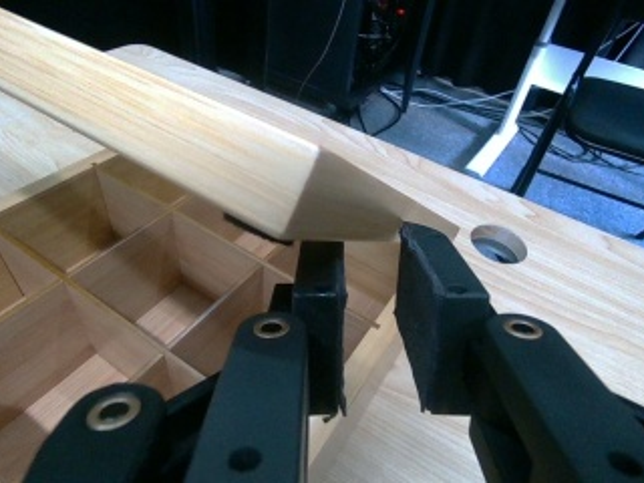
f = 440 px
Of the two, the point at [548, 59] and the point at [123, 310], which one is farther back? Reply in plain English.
Checking the point at [548, 59] against the point at [123, 310], the farther from the camera turns out to be the point at [548, 59].
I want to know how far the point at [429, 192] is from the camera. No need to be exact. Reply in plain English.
Relative to the camera, the point at [429, 192] sits at a depth of 43 centimeters.
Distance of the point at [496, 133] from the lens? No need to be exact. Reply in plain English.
In this image, the depth of the point at [496, 133] is roughly 172 centimeters.
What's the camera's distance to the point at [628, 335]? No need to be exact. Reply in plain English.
From where the picture was taken, the point at [628, 335] is about 32 centimeters away.
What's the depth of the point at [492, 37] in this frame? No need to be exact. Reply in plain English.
The depth of the point at [492, 37] is 188 centimeters.
